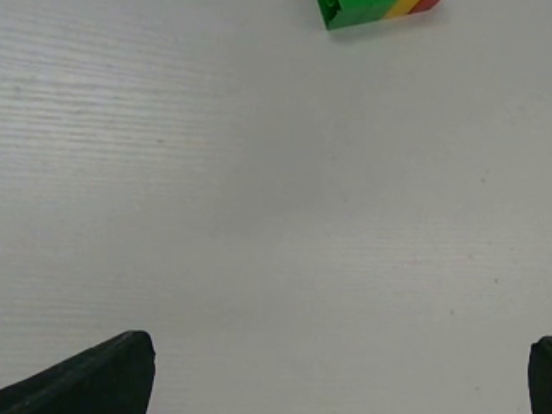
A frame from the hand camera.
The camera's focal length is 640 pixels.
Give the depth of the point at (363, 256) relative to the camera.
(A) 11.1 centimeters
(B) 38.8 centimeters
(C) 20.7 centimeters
B
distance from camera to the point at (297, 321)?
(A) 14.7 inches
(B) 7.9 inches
A
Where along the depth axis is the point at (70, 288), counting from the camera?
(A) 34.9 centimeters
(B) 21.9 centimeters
A
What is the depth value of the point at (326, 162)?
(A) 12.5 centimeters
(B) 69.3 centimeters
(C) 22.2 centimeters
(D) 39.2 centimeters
D
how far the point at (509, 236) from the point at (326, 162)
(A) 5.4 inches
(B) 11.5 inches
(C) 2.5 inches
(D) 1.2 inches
A
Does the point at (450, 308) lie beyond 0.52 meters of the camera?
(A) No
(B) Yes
A
